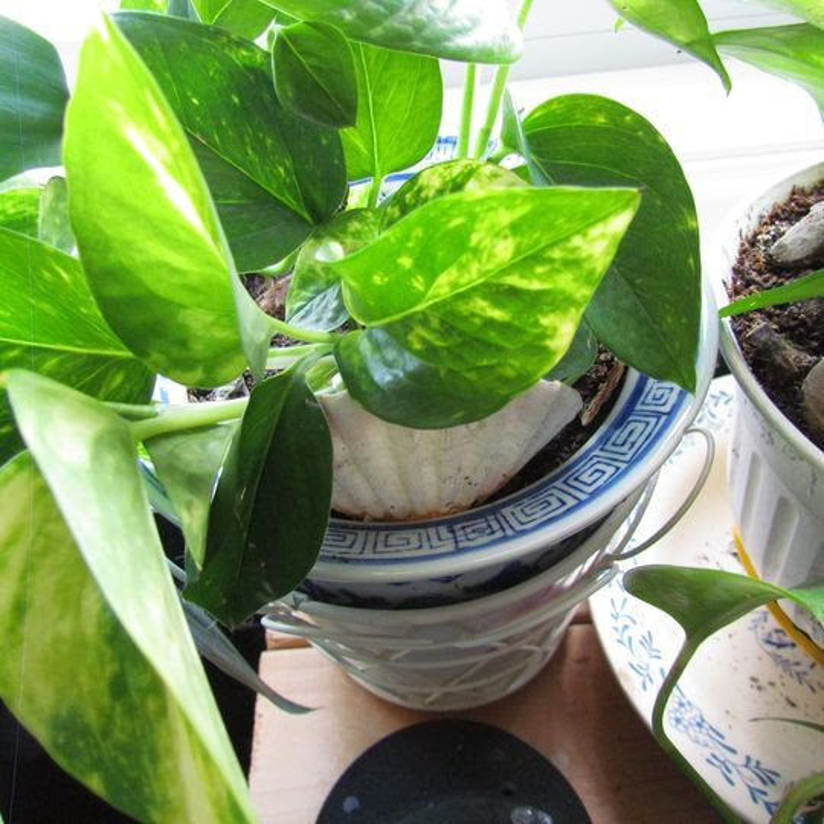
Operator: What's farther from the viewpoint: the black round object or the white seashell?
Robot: the black round object
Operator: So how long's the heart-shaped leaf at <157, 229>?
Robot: 0.084 m
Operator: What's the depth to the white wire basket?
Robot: 0.489 m
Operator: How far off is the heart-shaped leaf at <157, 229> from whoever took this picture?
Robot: 0.322 m
